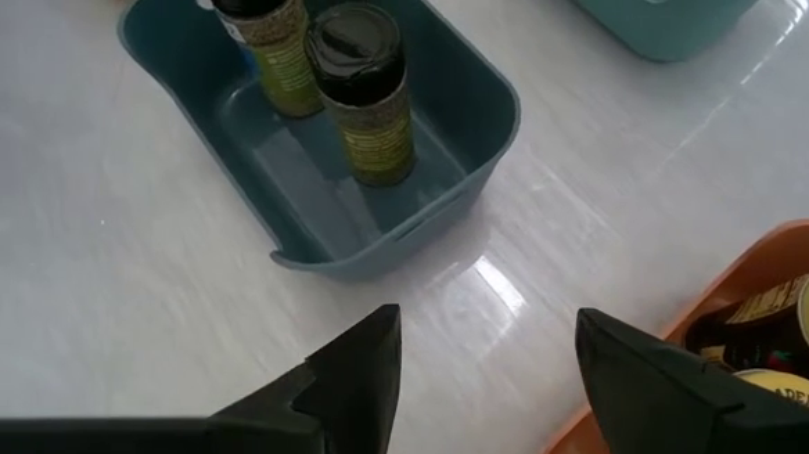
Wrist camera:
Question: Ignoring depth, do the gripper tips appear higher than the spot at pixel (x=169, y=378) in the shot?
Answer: yes

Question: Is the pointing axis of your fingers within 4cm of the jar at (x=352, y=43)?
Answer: no

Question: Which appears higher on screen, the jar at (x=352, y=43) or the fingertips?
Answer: the jar at (x=352, y=43)

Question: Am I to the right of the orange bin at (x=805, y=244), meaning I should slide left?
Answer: no

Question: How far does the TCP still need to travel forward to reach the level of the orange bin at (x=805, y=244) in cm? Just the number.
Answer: 10.4

